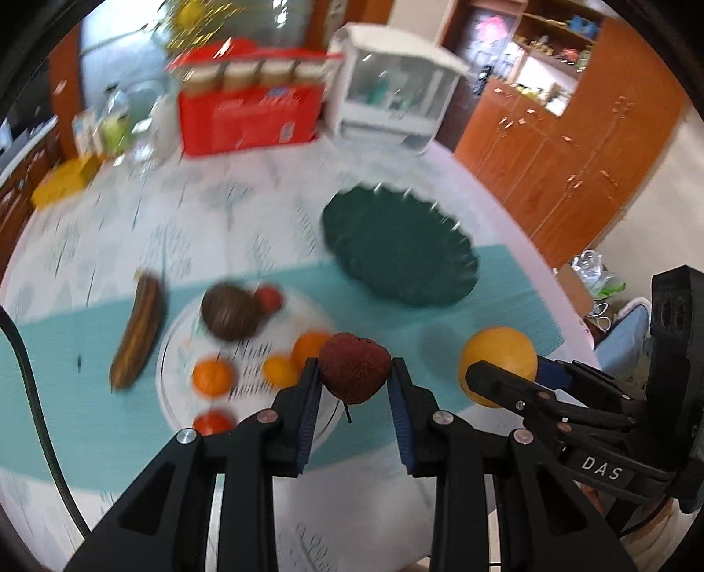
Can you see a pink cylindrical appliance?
No.
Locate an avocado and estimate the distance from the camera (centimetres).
(229, 318), 22cm
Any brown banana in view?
Yes.
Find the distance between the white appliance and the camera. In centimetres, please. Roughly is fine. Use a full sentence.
The camera's distance to the white appliance comes out to 46cm.
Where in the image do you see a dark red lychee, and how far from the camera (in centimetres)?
(354, 368), 11cm
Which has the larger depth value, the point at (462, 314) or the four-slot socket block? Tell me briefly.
I can't see the four-slot socket block here.
